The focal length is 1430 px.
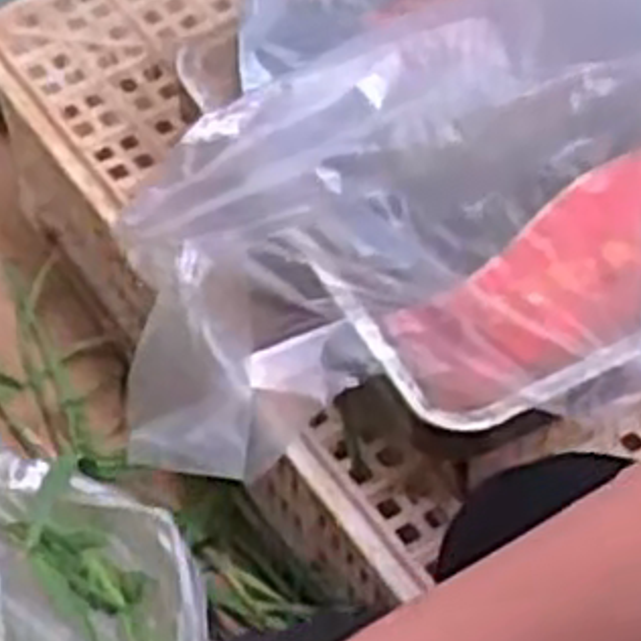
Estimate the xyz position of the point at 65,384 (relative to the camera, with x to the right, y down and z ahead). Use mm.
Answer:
(-189, 48, 1061)

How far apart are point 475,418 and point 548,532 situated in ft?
1.047

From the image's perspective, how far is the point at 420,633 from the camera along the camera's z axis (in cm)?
40.0

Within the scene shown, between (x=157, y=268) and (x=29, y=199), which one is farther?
(x=29, y=199)

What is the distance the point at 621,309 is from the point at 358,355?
141 millimetres

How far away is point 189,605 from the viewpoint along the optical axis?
0.615 metres

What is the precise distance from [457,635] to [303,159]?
0.315 m

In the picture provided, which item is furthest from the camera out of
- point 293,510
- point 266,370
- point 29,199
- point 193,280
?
point 29,199

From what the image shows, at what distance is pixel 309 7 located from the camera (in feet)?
2.934

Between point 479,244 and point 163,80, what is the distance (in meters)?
0.331

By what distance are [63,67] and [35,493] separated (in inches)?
16.13

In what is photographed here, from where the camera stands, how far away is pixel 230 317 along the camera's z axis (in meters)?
0.740

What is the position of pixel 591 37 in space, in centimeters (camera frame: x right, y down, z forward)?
(12.4, -12.9, 67.2)

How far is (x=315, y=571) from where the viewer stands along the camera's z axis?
0.914 metres

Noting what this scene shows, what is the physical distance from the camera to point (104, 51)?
1.025 meters

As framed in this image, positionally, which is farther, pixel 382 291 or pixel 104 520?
pixel 382 291

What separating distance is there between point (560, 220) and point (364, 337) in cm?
12.9

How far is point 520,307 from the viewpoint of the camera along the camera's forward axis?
29.82 inches

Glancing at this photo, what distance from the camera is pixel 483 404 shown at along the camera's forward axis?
0.728 meters

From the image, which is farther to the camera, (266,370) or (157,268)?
(266,370)

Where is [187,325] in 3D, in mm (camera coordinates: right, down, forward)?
(-62, 3, 674)

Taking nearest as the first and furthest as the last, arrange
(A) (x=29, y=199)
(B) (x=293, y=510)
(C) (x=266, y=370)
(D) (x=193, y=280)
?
(D) (x=193, y=280) → (C) (x=266, y=370) → (B) (x=293, y=510) → (A) (x=29, y=199)

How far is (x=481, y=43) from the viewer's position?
0.675 m
